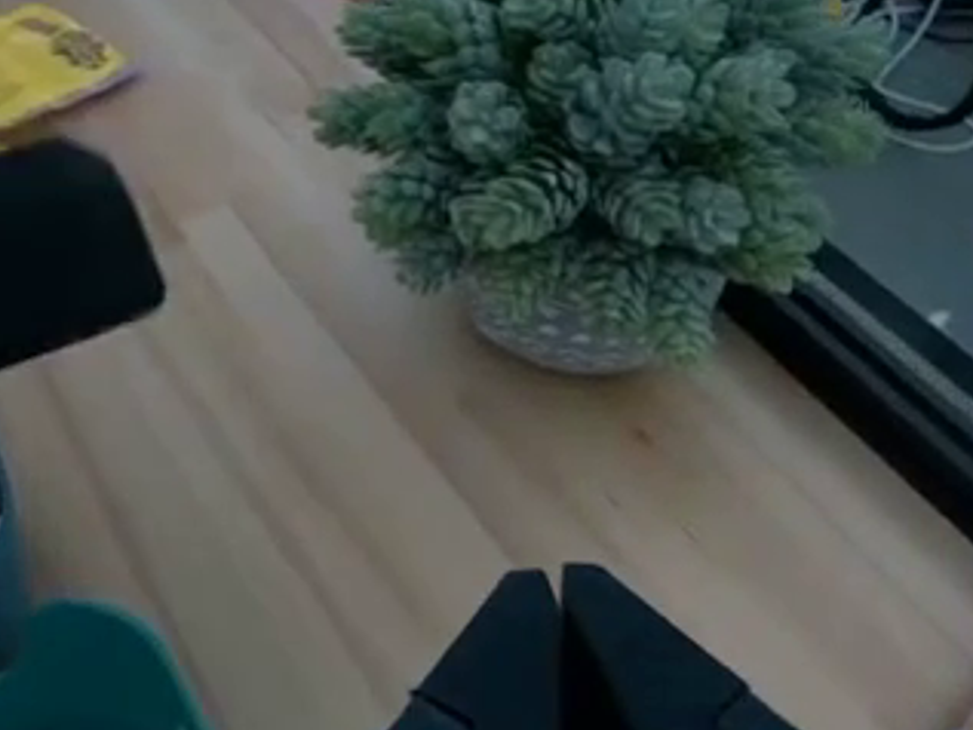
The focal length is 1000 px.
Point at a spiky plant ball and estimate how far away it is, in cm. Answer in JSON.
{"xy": [624, 65], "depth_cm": 23.8}
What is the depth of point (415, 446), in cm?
32.1
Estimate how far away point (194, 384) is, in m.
0.331
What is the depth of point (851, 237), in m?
1.683
